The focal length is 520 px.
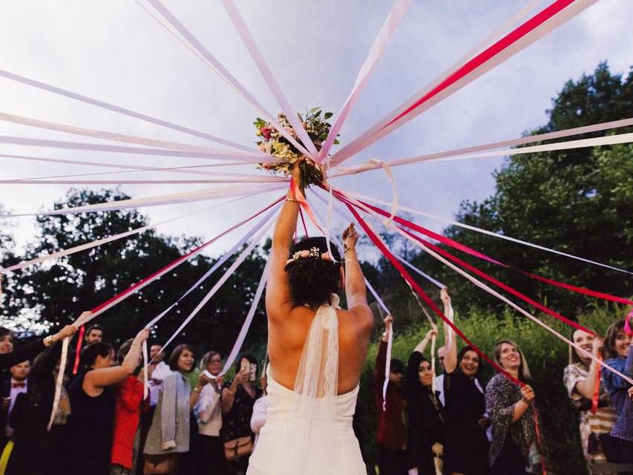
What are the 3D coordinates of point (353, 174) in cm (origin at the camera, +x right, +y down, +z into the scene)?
(25, -42, 349)

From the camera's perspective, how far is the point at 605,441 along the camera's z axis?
4.89 meters

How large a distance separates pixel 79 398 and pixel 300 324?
3411 mm

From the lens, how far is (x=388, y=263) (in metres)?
23.8

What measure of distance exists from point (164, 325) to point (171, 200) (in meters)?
23.1

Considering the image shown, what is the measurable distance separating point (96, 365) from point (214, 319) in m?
22.8

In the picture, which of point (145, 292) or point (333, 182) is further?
point (145, 292)

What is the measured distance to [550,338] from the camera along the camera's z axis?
8191 millimetres

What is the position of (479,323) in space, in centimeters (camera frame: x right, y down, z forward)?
(386, 204, 1244)

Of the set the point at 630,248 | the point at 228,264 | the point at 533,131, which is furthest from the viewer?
the point at 228,264

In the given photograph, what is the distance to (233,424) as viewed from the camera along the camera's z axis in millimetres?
6315

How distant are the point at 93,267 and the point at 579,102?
81.1ft

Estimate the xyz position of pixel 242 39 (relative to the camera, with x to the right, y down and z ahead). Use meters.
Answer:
(-0.32, -0.84, 2.23)

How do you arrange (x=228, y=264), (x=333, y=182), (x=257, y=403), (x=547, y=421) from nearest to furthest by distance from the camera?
(x=333, y=182)
(x=257, y=403)
(x=547, y=421)
(x=228, y=264)

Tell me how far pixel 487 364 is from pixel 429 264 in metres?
14.6

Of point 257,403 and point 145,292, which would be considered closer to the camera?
point 257,403

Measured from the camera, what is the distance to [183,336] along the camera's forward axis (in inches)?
1099

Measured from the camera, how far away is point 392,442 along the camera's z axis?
5946 mm

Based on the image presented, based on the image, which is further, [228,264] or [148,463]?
[228,264]

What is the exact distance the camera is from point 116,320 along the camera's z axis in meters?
26.0

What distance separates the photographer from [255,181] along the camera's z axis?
3.74m

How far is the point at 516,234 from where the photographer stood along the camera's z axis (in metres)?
17.4

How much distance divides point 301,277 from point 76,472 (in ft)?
11.7
